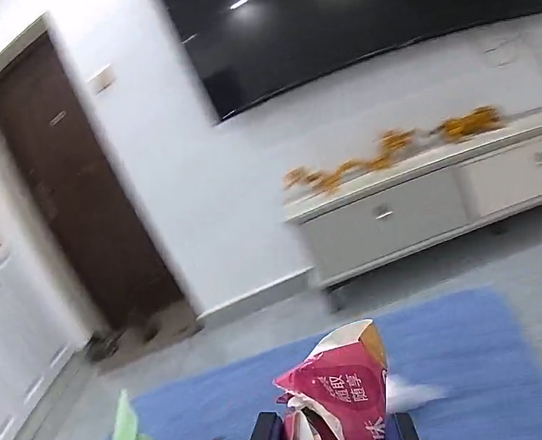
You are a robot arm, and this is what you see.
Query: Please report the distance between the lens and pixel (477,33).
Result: Roughly 5.0 ft.
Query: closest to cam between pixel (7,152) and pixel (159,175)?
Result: Should be pixel (159,175).
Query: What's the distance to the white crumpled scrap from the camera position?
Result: I'd say 1.1 ft.
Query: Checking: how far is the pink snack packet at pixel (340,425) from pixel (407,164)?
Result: It's about 4.9 ft.
